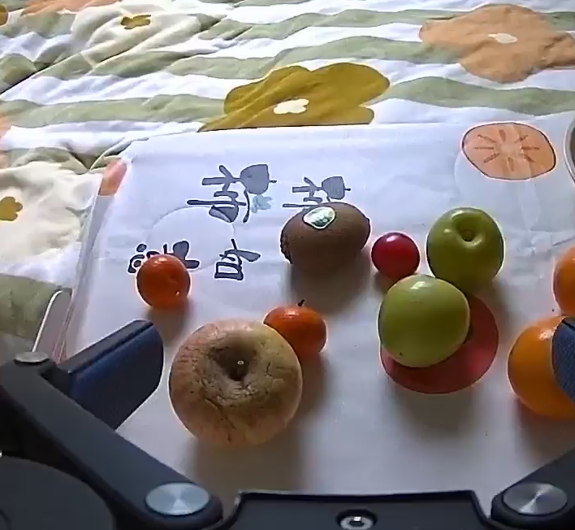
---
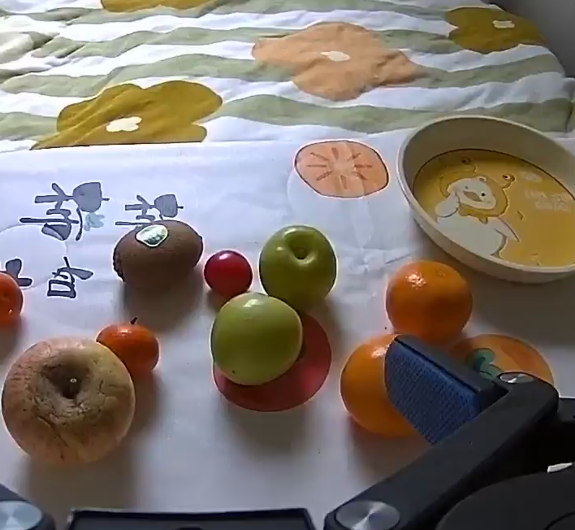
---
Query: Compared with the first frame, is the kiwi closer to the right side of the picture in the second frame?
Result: no
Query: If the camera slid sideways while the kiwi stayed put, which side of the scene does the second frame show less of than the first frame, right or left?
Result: left
